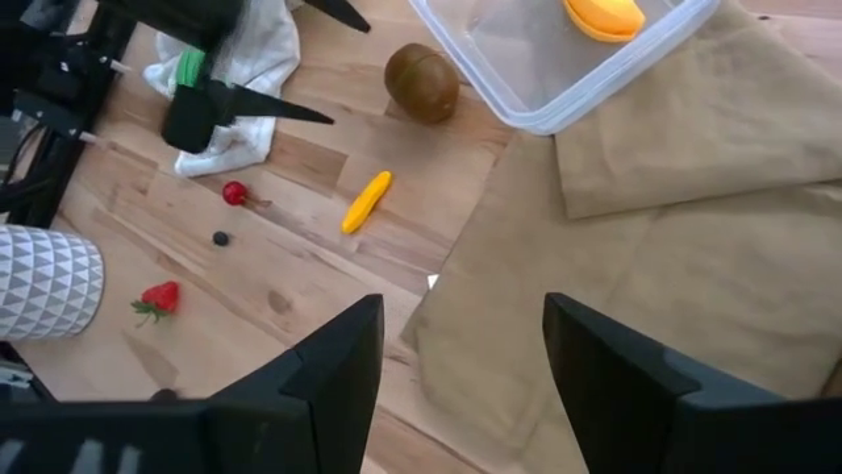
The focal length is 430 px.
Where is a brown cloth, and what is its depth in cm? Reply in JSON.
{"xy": [712, 270], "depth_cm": 26.7}
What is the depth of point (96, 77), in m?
0.584
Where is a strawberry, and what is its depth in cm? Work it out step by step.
Position in the image: (155, 304)
Edges: (137, 311), (177, 296)
Span in pixels = √((177 − 137)² + (311 − 296)²) = 43 px
Real span ≈ 4.2 cm
Depth = focal length × real span / span in pixels = 430 × 4.2 / 43 = 42.0 cm
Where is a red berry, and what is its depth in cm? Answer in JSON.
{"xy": [234, 191], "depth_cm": 43.4}
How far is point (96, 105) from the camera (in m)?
0.594
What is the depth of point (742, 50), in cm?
27.7
